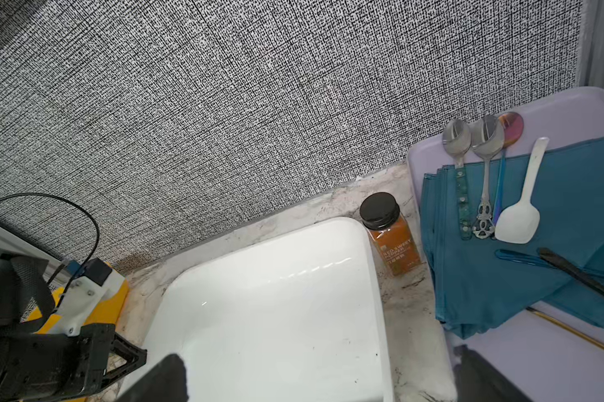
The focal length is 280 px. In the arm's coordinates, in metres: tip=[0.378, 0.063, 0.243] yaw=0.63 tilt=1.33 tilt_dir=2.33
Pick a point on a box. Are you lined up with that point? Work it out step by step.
Box: pixel (276, 317)
Going straight down, the gripper lands: below the image
Gap right in the image ≈ -0.164 m
Gap up in the image ≈ 0.155 m
Image right, in the arm's axes = (cos(yaw), sin(yaw)) = (cos(0.63), sin(0.63)) = (0.808, 0.589)
Image up, in the arm's axes = (-sin(yaw), cos(yaw)) = (-0.589, 0.808)
Move = gap right · image right + gap up · image up = -0.164 · (0.808, 0.589) + 0.155 · (-0.589, 0.808) = (-0.224, 0.029) m
New position = tip + move = (0.378, 0.063) + (-0.224, 0.029) = (0.154, 0.092) m
Distance to move = √((-0.224)² + 0.029²) = 0.226 m
Lined up (within 0.02 m)? 0.226 ≥ 0.02, so no
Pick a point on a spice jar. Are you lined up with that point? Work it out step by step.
Spice jar: pixel (390, 235)
Going straight down, the gripper lands: below the image
Gap right in the image ≈ 0.014 m
Gap up in the image ≈ 0.184 m
Image right, in the arm's axes = (cos(yaw), sin(yaw)) = (cos(0.63), sin(0.63)) = (0.808, 0.589)
Image up, in the arm's axes = (-sin(yaw), cos(yaw)) = (-0.589, 0.808)
Move = gap right · image right + gap up · image up = 0.014 · (0.808, 0.589) + 0.184 · (-0.589, 0.808) = (-0.097, 0.157) m
New position = tip + move = (0.378, 0.063) + (-0.097, 0.157) = (0.281, 0.220) m
Distance to move = √((-0.097)² + 0.157²) = 0.185 m
Lined up (within 0.02 m)? 0.185 ≥ 0.02, so no
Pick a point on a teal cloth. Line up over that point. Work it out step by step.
Teal cloth: pixel (578, 214)
Going straight down, the gripper lands: below the image
Gap right in the image ≈ 0.205 m
Gap up in the image ≈ 0.192 m
Image right, in the arm's axes = (cos(yaw), sin(yaw)) = (cos(0.63), sin(0.63)) = (0.808, 0.589)
Image up, in the arm's axes = (-sin(yaw), cos(yaw)) = (-0.589, 0.808)
Move = gap right · image right + gap up · image up = 0.205 · (0.808, 0.589) + 0.192 · (-0.589, 0.808) = (0.053, 0.276) m
New position = tip + move = (0.378, 0.063) + (0.053, 0.276) = (0.431, 0.339) m
Distance to move = √(0.053² + 0.276²) = 0.281 m
Lined up before the move (within 0.02 m)? 0.281 ≥ 0.02, so no
